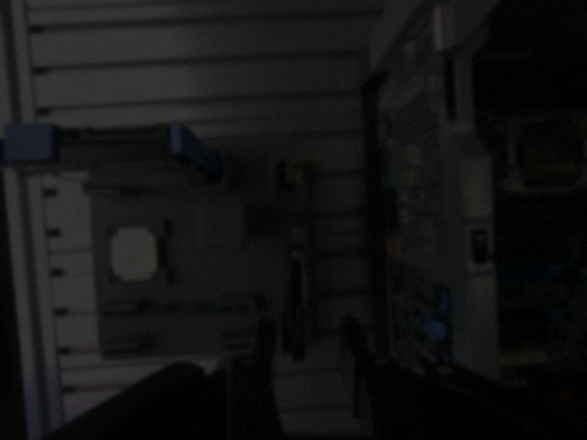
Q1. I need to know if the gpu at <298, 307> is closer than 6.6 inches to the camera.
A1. No.

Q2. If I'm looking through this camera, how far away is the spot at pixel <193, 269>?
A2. Roughly 14 inches.

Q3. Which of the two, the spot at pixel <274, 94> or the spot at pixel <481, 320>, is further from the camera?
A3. The spot at pixel <274, 94>.

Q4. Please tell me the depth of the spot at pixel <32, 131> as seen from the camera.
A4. Roughly 8 inches.

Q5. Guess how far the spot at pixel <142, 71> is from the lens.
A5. Roughly 14 inches.

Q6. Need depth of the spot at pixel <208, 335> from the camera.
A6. Roughly 14 inches.

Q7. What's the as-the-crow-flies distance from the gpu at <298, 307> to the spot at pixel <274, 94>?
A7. Roughly 8 inches.

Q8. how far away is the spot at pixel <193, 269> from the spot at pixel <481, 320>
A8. Roughly 10 inches.

